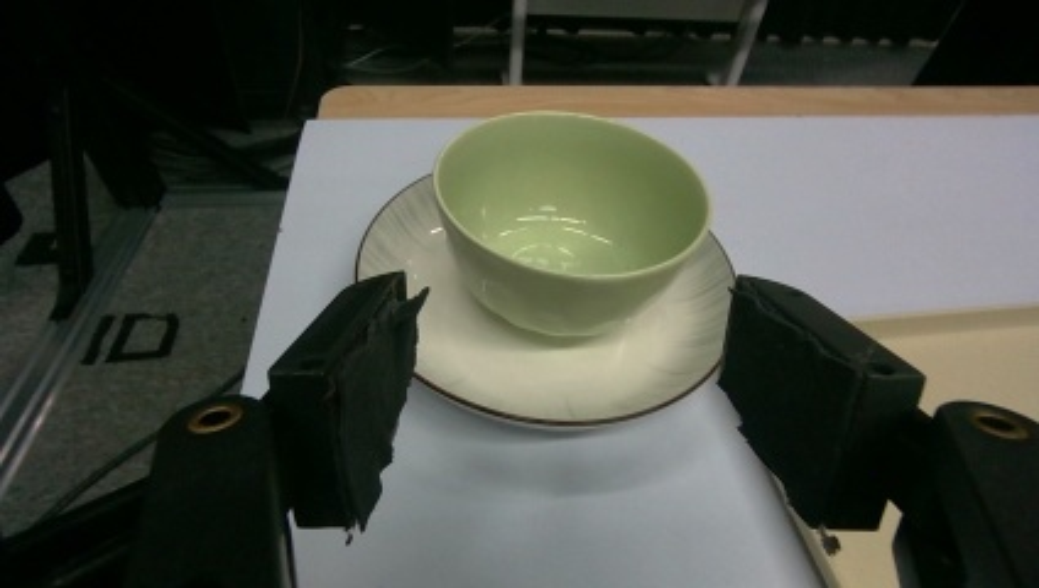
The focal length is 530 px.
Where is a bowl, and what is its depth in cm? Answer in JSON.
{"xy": [572, 221], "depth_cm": 29.8}
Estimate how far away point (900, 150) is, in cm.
42.2
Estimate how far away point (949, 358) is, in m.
0.27
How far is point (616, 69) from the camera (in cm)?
186.3
